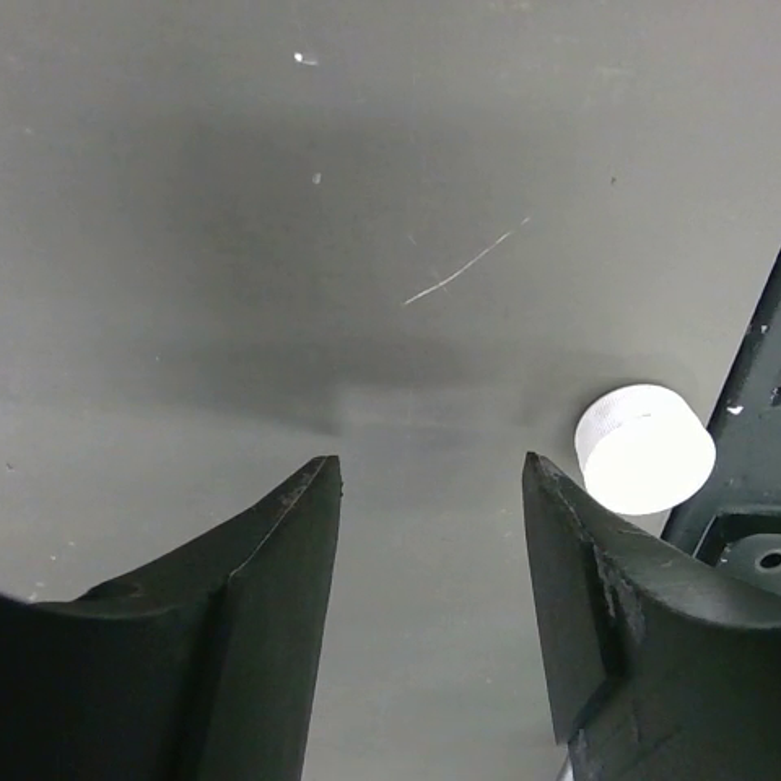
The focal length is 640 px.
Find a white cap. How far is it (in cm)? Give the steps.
Position in the image: (646, 451)
Opposite edges: (608, 394), (673, 505)
Apparent span = √((673 − 608)² + (505 − 394)²) = 129 px
Real span ≈ 3.2 cm
Distance from the camera = focal length × real span / apparent span = 640 × 3.2 / 129 = 15.9 cm
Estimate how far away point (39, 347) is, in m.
0.143
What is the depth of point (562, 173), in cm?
12.5
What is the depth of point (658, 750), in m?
0.066
